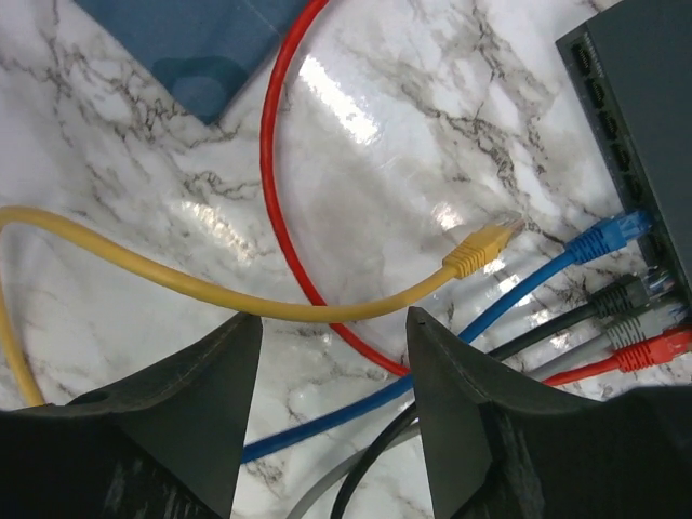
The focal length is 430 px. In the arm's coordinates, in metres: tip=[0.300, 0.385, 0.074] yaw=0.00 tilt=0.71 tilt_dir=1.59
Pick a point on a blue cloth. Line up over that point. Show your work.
Blue cloth: at (202, 48)
Spot straight below the gripper: (332, 313)
Offset right in the picture ≈ -0.054 m
Offset up in the picture ≈ 0.104 m
Picture right, in the arm's axes = (cos(yaw), sin(yaw)) = (cos(0.00), sin(0.00)) = (1.000, 0.000)
Picture up, in the arm's axes = (-sin(yaw), cos(yaw)) = (0.000, 1.000)
Move = offset right × picture right + offset up × picture up = -0.054 × (1.000, 0.000) + 0.104 × (0.000, 1.000) = (-0.054, 0.104) m
New position = tip + move = (0.300, 0.385) + (-0.054, 0.104) = (0.246, 0.489) m
Distance to move = √((-0.054)² + 0.104²) = 0.117 m
Lined up to begin with (within 0.02 m)? 0.117 ≥ 0.02, so no
